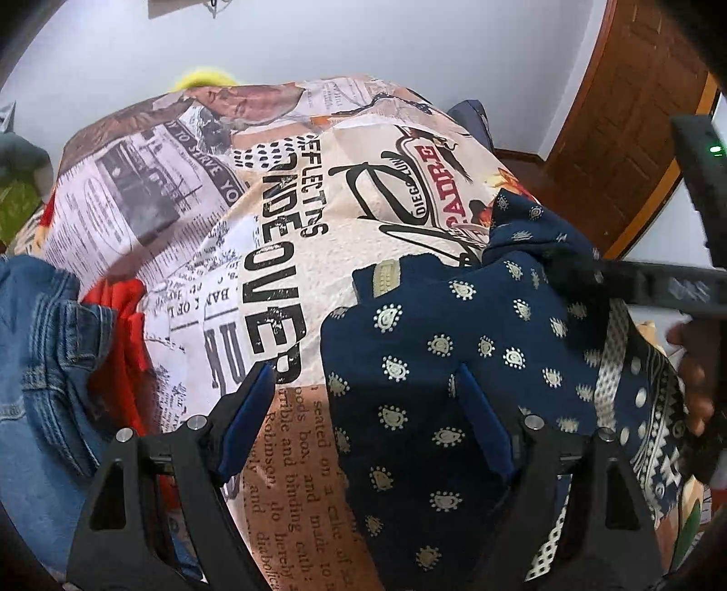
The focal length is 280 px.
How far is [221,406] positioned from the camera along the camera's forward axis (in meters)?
0.08

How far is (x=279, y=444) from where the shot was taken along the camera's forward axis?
141 mm

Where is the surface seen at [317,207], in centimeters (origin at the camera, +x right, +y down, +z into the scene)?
(-4.4, -8.3, 25.9)

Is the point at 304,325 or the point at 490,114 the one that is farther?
the point at 490,114

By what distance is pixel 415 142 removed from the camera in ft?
1.00

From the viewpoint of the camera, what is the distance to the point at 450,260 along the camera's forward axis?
0.20 meters

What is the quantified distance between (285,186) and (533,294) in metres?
0.26

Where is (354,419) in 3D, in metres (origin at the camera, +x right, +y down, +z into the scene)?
(-0.004, 0.054, 0.109)

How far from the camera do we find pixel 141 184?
0.22 m

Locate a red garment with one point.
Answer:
(121, 328)

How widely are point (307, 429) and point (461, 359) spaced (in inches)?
3.81

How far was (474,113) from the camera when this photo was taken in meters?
1.05

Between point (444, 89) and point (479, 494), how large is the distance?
1.50m

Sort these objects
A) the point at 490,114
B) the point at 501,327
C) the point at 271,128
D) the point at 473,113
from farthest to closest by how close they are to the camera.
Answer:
the point at 490,114 > the point at 473,113 > the point at 271,128 > the point at 501,327

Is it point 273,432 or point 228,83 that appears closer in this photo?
point 273,432

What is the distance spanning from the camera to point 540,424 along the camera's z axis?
2.56 inches

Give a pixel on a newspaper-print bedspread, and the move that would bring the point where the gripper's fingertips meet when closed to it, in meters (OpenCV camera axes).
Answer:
(282,218), offset (-0.081, -0.109, 0.133)

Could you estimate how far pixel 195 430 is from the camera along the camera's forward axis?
6.4cm
